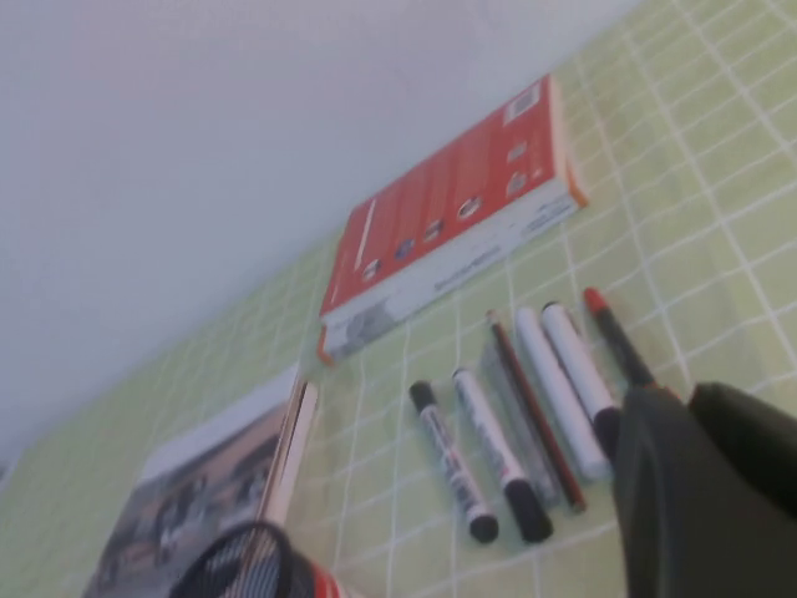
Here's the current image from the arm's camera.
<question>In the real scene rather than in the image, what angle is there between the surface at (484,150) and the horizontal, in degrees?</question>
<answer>1</answer>
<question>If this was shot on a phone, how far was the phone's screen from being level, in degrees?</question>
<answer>64</answer>
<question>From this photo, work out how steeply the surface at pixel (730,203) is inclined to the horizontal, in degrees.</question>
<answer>0</answer>
